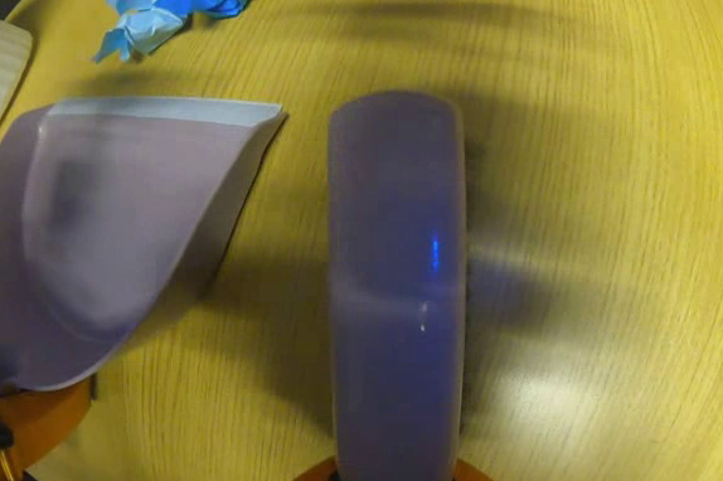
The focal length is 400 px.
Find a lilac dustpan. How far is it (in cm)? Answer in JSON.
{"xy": [397, 186], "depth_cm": 9.1}
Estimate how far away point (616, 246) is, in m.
0.14
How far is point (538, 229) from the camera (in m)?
0.14
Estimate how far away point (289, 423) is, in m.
0.18
